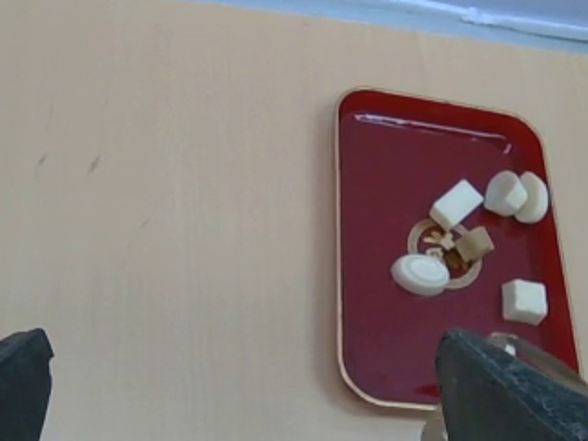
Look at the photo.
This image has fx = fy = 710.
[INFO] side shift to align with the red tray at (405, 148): Right: 107 millimetres
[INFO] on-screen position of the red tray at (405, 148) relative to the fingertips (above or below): Above
